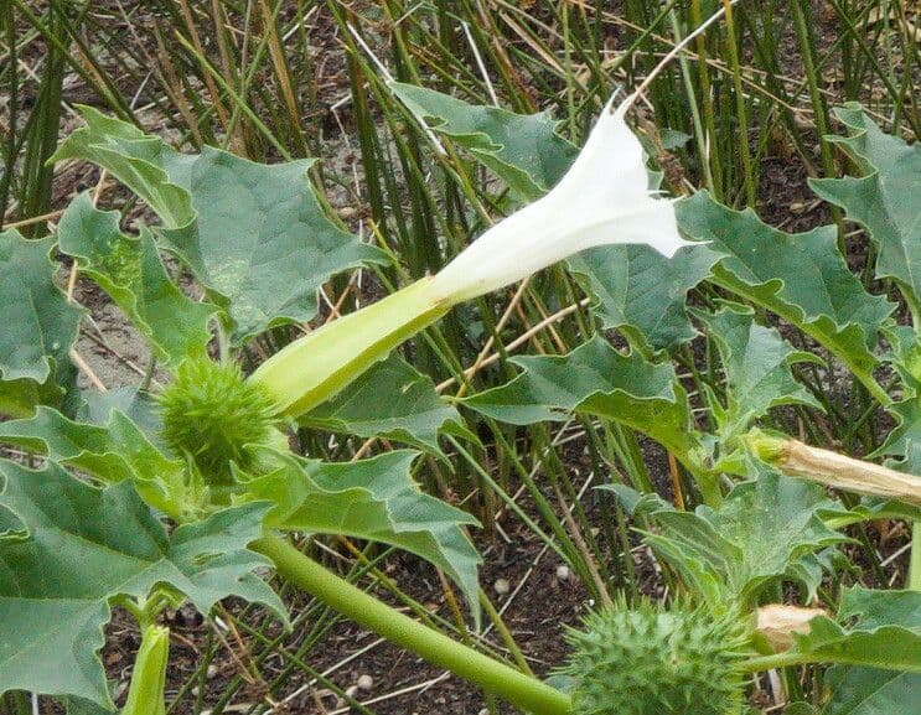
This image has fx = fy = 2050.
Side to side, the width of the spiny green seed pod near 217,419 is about 23 mm.
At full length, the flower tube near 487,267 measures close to 79 mm.
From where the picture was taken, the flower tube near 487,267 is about 382 mm away.
